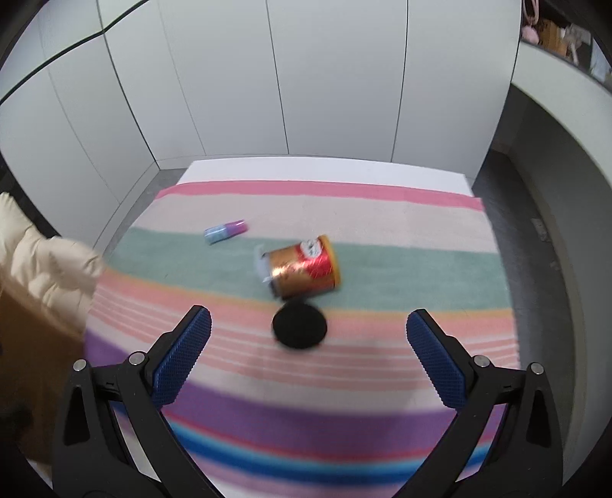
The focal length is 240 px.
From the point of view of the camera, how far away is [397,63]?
0.60 meters

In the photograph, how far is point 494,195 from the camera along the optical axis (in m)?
0.92

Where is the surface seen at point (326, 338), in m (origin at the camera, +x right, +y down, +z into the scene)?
(0.020, 0.098, 0.225)

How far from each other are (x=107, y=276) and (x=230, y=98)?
87.2 centimetres

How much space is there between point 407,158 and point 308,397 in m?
0.99

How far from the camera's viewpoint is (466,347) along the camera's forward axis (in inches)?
7.76

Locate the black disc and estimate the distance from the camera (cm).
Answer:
[299, 324], 22.8 cm

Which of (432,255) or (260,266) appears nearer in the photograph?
(260,266)

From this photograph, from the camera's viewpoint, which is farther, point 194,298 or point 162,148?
point 162,148

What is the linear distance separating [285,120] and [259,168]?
62.9 cm

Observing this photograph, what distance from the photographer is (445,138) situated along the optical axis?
0.78m

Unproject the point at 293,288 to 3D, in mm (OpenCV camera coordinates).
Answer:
(-12, 44, 217)

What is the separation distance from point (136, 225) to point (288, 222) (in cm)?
27.5

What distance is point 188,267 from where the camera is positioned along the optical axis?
0.936ft

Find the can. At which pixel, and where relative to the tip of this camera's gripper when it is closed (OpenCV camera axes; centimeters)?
(302, 268), offset (-0.5, -1.2, 8.7)

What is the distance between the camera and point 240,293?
0.857ft

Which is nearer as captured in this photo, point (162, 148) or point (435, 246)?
point (435, 246)

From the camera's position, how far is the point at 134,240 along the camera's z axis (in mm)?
315

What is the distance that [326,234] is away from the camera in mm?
301
